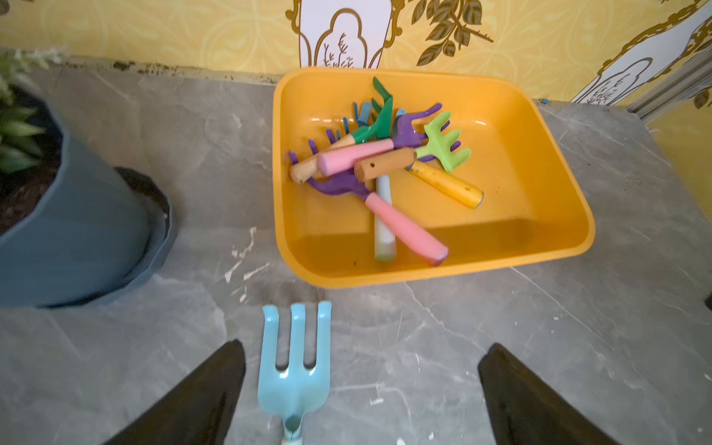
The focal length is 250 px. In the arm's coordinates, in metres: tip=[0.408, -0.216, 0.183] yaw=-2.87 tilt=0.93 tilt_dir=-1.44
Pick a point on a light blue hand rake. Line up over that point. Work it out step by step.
Light blue hand rake: pixel (295, 377)
Where the gripper would land: (326, 349)
Error right in the picture ~ -0.027 m
Error up in the picture ~ -0.023 m
Picture right, in the arm's axes = (cos(yaw), sin(yaw)) = (cos(-2.87), sin(-2.87)) = (-0.963, -0.268)
Picture up, in the arm's axes = (-sin(yaw), cos(yaw)) = (0.268, -0.963)
Move = error right * picture right + error up * picture up = -0.027 * (-0.963, -0.268) + (-0.023) * (0.268, -0.963) = (0.020, 0.029) m
New position = tip + move = (0.408, -0.216) + (0.020, 0.029) = (0.428, -0.187) m
Length of the move = sqrt(0.020**2 + 0.029**2) = 0.035 m
Lined up to begin with (within 0.02 m)? 0.035 >= 0.02, so no
